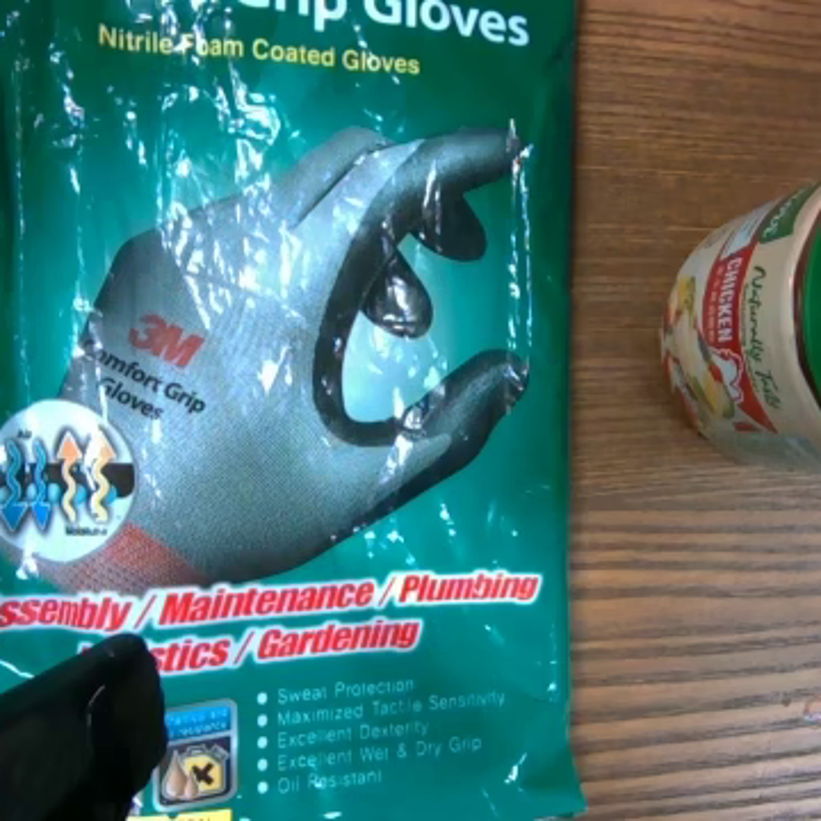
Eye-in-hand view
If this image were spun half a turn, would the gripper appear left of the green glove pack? yes
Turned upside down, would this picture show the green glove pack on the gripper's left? no
